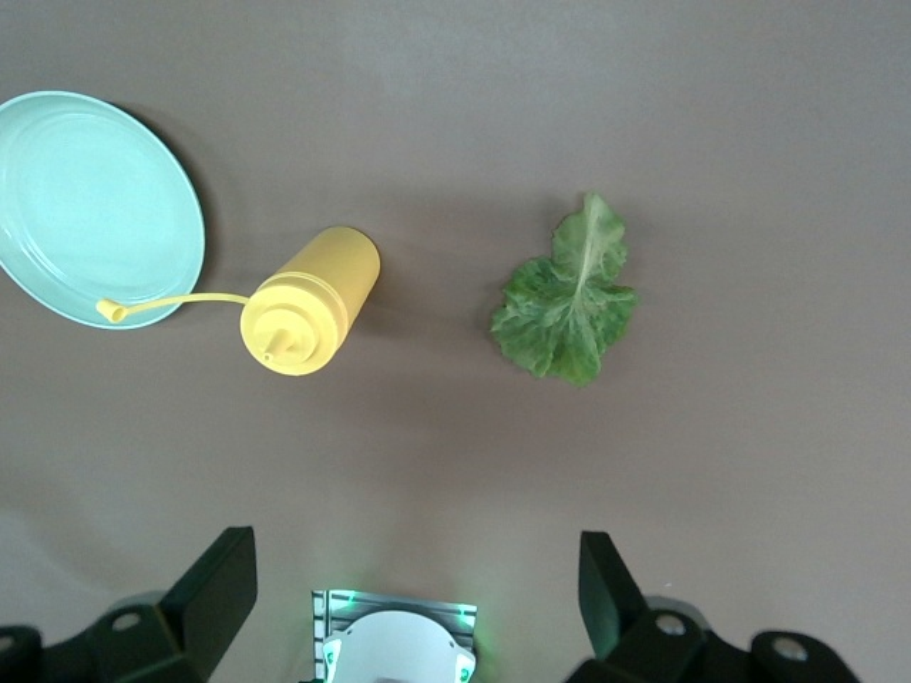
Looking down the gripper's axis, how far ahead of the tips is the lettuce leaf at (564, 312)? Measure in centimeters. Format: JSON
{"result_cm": 32.4}
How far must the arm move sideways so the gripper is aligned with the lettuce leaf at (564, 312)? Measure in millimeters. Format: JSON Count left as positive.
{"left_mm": -106}
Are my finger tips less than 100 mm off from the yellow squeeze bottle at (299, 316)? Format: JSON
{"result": false}
